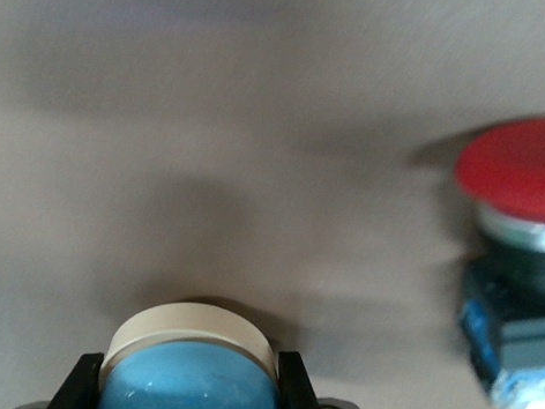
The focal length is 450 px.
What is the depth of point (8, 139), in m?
0.134
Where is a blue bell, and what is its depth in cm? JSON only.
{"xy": [191, 403], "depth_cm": 11.4}
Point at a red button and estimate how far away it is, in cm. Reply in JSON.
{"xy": [529, 265], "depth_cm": 9.9}
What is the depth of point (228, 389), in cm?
11.6
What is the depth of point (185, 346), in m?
0.122
